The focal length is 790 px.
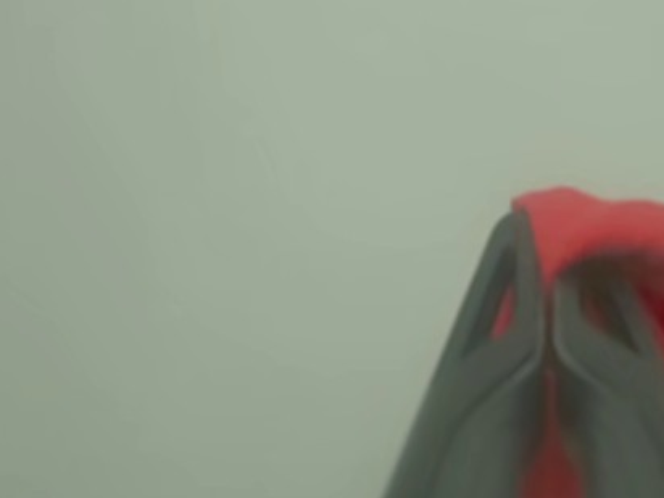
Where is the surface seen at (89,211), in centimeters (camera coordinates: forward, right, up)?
(65.3, -17.2, 3.0)

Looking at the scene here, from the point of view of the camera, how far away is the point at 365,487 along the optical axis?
0.76 metres

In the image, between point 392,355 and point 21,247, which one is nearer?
point 21,247

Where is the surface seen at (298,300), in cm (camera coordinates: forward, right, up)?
(69.8, -2.4, -4.2)

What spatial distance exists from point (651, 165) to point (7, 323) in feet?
1.80

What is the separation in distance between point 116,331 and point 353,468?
0.24 m

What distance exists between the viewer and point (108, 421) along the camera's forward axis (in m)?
0.70

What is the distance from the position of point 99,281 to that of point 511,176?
0.34 meters

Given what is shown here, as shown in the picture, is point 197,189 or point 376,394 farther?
point 376,394

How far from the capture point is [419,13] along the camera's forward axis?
640mm

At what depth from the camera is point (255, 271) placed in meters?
0.69

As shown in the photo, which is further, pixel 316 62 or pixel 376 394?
pixel 376 394

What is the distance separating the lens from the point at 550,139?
27.10 inches

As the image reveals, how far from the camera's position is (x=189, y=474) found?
72.9cm

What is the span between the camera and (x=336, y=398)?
0.73 meters

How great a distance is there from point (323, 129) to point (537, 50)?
0.645 ft

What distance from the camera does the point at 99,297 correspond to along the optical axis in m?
0.67

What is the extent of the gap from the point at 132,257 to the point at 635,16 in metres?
0.47

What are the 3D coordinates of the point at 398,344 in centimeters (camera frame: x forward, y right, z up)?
(72.5, 6.1, -8.5)

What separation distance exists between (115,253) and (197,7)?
19.7cm

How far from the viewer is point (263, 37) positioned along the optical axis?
63.1 centimetres
